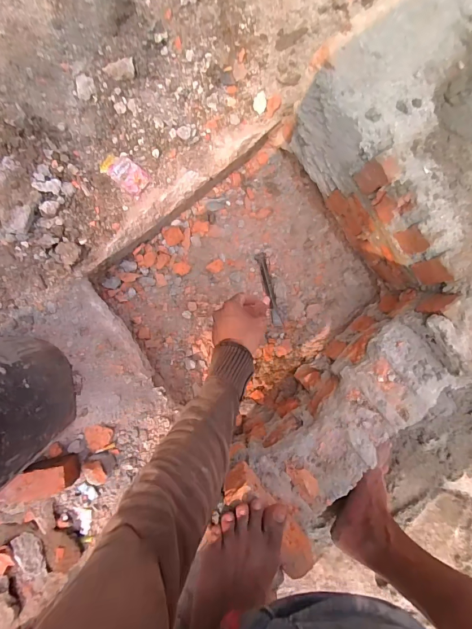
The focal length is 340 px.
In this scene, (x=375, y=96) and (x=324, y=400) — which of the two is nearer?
(x=375, y=96)

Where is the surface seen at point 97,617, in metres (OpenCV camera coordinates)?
(-0.096, 0.212, 0.238)

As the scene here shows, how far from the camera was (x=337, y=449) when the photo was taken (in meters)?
0.563

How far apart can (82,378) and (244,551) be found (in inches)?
14.57

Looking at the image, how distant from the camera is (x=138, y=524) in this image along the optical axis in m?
0.314

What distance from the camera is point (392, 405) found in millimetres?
567

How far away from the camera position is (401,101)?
1.545 feet

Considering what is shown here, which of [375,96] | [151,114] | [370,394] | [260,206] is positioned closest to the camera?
[375,96]

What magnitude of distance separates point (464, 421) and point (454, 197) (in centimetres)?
53.2

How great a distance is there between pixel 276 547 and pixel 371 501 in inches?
11.26

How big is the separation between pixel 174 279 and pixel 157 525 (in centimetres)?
51.6

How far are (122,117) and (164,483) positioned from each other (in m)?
0.612

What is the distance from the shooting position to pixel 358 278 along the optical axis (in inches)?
29.82

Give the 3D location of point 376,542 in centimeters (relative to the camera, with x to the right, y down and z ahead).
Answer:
(24.5, 39.6, 59.2)

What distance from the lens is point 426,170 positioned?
48.1cm

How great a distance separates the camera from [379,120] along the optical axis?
1.535 ft

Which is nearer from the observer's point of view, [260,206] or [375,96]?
[375,96]

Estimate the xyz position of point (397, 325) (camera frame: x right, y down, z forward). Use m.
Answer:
(0.270, 0.018, 0.569)

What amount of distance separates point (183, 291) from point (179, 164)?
25.7 cm

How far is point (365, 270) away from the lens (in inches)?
29.53

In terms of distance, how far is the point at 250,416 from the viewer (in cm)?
71.7

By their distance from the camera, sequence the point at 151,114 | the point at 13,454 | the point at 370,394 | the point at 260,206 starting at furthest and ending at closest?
1. the point at 260,206
2. the point at 151,114
3. the point at 370,394
4. the point at 13,454

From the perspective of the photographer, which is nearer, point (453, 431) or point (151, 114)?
point (151, 114)
